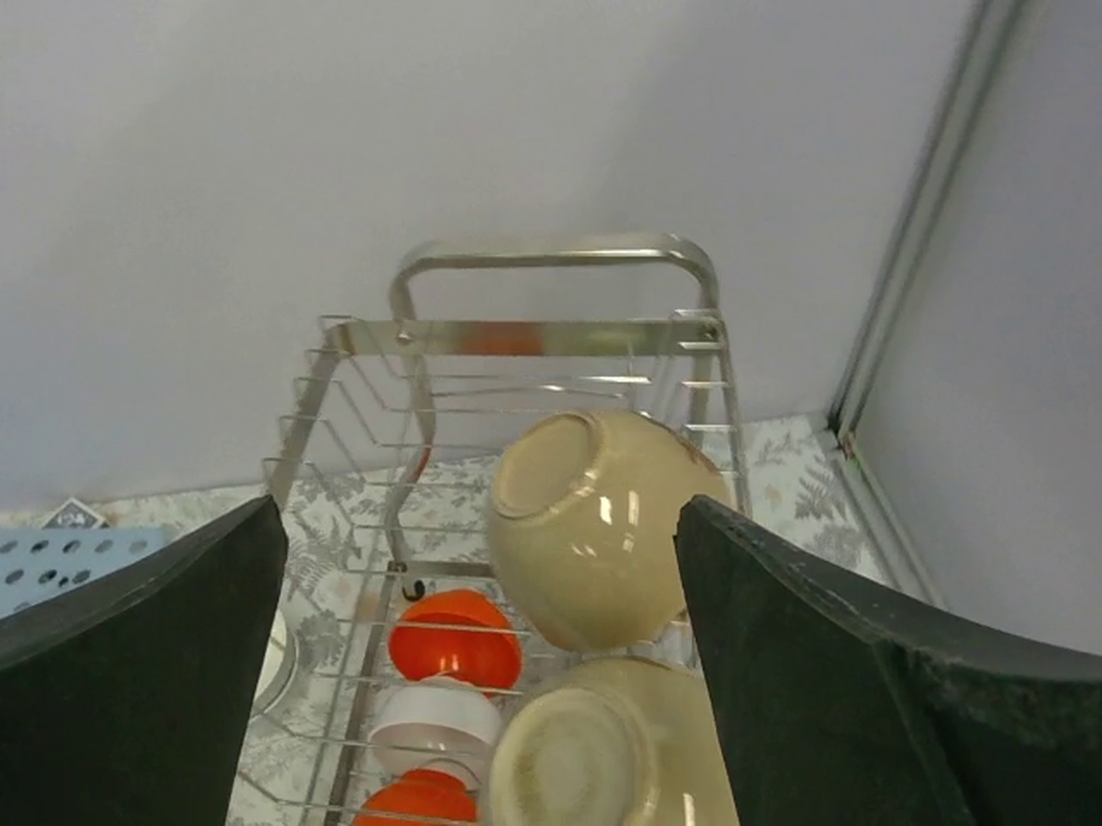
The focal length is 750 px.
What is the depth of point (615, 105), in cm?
58.2
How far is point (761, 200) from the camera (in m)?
0.658
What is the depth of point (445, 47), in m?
0.538
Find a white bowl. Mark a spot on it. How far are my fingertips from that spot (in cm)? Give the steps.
Where the fingertips would meet: pixel (478, 513), depth ~ 14.9 cm
White bowl: pixel (436, 723), depth ~ 53.5 cm
Ahead = object depth - fingertip depth = 53.5 - 14.9 = 38.6 cm
Right of the fingertips ~ -3.2 cm
Down from the fingertips ~ 19.9 cm
Total distance = sqrt(ahead**2 + right**2 + down**2) = sqrt(38.6**2 + (-3.2)**2 + 19.9**2) = 43.5 cm
